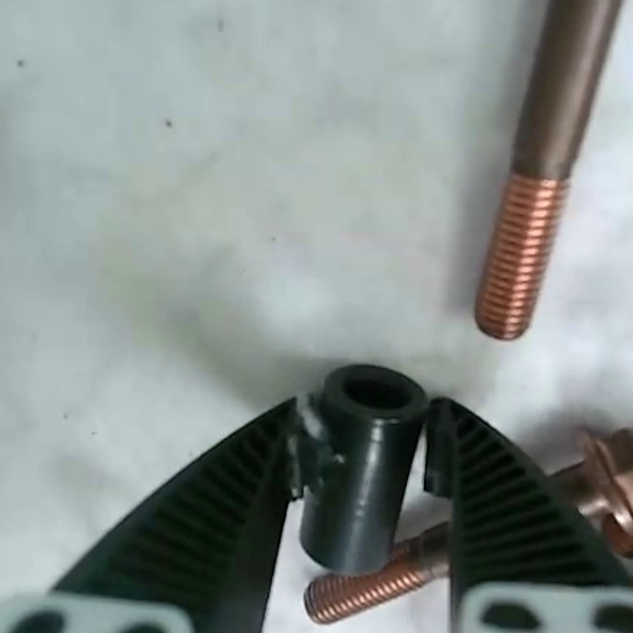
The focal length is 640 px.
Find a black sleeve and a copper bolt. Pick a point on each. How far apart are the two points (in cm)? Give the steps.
Black sleeve: pixel (360, 474), depth: about 11.2 cm
Copper bolt: pixel (553, 139), depth: about 9.2 cm
Offset across the image: about 5.9 cm
Depth offset = 11.2 - 9.2 = 2.0 cm
Straight-line distance = sqrt(offset across the image^2 + depth offset^2) = sqrt(5.9^2 + 2.0^2) = 6.2 cm
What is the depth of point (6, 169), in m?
0.103
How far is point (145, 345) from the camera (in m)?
0.113
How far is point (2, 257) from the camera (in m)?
0.109
